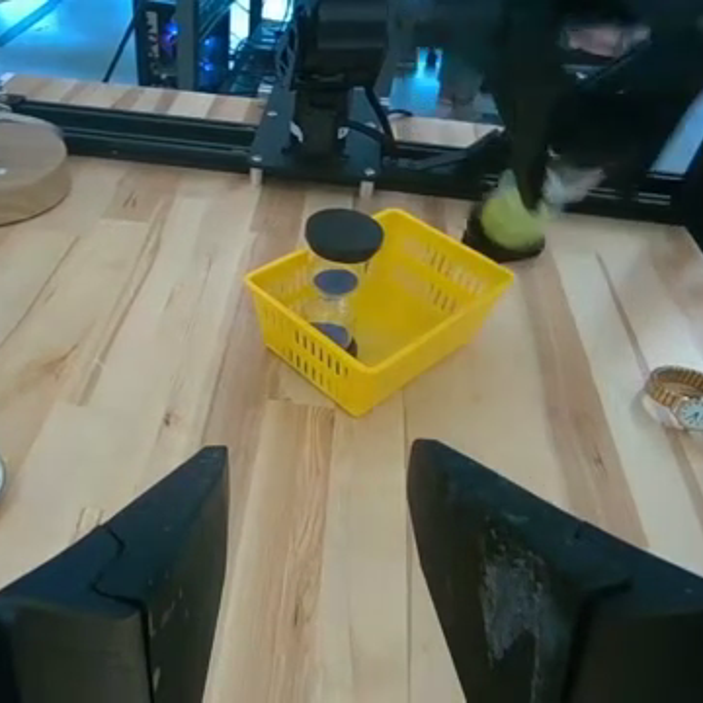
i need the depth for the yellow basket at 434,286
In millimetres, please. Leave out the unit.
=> 469
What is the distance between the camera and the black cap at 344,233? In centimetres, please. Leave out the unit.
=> 36.9
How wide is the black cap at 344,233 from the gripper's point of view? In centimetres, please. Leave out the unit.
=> 4.5
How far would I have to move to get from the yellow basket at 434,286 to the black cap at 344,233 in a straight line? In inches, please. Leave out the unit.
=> 5.1
